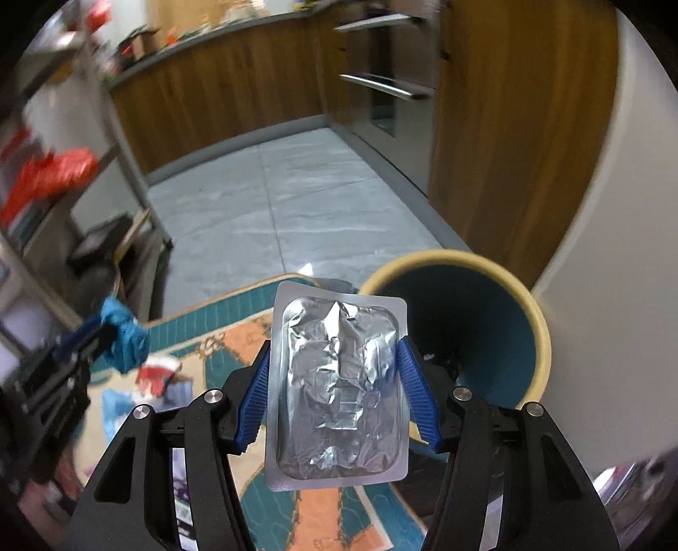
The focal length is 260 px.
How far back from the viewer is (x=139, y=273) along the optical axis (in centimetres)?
60.6

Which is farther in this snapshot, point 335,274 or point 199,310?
point 335,274

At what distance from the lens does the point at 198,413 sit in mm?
63

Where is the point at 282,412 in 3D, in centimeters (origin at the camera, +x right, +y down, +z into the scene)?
(-2.4, 5.6, 9.9)

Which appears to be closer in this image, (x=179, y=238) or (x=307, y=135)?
(x=179, y=238)

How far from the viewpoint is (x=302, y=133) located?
140.5cm

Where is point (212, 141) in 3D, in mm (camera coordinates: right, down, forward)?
(-751, -816, 1242)

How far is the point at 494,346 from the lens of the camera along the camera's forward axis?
351mm

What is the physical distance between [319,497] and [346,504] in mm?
29

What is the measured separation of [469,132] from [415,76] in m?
0.229

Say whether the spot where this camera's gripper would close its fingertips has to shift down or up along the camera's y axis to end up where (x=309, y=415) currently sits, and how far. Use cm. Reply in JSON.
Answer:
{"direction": "down", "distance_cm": 2.0}

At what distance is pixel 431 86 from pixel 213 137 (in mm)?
1287

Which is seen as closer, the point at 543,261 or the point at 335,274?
the point at 543,261

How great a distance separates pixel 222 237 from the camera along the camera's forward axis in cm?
83.4

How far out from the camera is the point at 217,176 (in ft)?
3.831

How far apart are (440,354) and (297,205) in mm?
697

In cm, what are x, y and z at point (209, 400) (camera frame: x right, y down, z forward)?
(-4.2, 3.8, 6.9)

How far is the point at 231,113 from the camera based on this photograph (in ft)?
3.810

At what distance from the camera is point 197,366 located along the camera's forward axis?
0.303 meters

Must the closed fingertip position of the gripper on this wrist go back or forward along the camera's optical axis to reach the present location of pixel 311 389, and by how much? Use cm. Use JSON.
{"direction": "back", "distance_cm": 2.6}

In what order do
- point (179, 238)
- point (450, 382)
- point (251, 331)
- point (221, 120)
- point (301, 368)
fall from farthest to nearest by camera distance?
point (221, 120) → point (179, 238) → point (251, 331) → point (301, 368) → point (450, 382)

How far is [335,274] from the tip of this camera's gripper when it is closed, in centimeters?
56.0

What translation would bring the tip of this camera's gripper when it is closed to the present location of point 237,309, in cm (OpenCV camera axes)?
(-14.6, 0.5, 22.1)

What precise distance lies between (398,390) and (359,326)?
3.3cm

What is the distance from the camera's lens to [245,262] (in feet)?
2.445

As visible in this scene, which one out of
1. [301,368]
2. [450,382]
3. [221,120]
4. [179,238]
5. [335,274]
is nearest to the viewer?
[450,382]

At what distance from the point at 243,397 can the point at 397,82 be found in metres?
0.793
